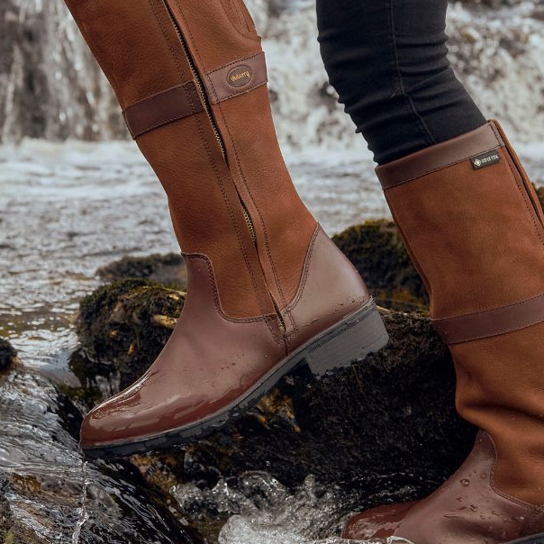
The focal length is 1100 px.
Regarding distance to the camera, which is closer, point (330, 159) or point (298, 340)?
point (298, 340)

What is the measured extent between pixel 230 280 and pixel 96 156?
5.87m

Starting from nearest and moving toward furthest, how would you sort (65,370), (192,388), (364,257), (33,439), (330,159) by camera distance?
1. (192,388)
2. (33,439)
3. (65,370)
4. (364,257)
5. (330,159)

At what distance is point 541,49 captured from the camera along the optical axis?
8.94m

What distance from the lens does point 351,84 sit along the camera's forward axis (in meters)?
1.60

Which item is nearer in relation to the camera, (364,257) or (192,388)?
(192,388)

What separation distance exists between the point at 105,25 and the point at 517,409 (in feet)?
2.67

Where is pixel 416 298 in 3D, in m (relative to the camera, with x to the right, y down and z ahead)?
(0.32, 0.06, 2.46)

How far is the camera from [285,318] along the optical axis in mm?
1539

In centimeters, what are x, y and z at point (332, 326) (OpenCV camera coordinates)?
(9, 8, 157)

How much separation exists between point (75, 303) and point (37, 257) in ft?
2.65

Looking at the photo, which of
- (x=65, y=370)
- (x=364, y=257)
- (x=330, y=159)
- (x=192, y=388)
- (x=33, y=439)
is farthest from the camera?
(x=330, y=159)

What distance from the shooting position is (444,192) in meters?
1.61

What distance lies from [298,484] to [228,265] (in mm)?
561

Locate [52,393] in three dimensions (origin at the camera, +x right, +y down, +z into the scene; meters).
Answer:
(-0.41, 0.22, 2.04)

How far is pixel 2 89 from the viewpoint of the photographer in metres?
8.13

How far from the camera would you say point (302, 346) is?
1562 millimetres

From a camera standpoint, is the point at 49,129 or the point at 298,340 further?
the point at 49,129

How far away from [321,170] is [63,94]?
8.90 feet

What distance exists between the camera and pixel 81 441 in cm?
150

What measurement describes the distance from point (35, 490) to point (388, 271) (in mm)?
1142

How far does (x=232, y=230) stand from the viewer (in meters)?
1.50

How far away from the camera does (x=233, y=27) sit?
57.5 inches
